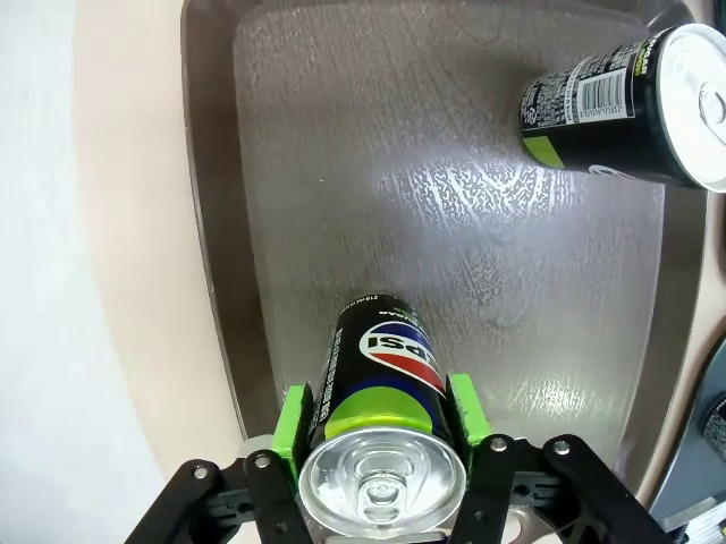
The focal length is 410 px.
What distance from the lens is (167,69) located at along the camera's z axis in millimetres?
185

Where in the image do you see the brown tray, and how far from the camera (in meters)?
(455, 203), 0.206 meters

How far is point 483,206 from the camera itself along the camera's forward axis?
20.7 centimetres

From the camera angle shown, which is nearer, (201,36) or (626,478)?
(201,36)

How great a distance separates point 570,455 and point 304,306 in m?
0.16

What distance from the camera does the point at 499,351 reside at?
0.23m

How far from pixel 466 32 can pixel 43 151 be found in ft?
0.85

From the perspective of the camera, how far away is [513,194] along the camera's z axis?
0.670 ft

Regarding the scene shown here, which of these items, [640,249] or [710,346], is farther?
[710,346]

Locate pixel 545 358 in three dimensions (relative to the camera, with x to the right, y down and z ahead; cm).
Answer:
(11.2, 5.0, 23.4)

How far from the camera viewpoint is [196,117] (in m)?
0.17

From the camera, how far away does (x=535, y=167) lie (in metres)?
0.20

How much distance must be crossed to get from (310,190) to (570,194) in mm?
141

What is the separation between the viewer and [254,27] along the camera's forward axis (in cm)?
18.0

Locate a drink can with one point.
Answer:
(380,375)

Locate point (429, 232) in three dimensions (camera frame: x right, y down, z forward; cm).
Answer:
(3.4, -2.3, 21.1)

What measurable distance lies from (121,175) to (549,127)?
222mm

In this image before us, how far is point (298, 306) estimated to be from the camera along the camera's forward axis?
22.3cm
